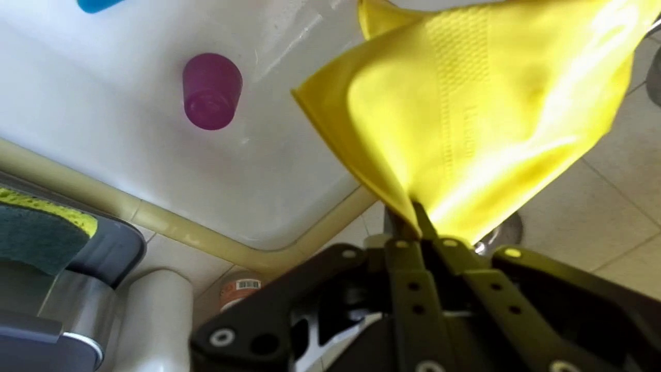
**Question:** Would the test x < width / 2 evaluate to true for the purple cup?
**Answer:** yes

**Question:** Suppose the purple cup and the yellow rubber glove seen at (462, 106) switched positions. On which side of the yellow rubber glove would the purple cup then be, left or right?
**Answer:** right

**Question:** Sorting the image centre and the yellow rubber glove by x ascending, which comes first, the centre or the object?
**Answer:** the centre

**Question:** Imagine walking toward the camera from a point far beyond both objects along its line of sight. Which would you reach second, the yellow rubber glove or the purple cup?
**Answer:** the yellow rubber glove

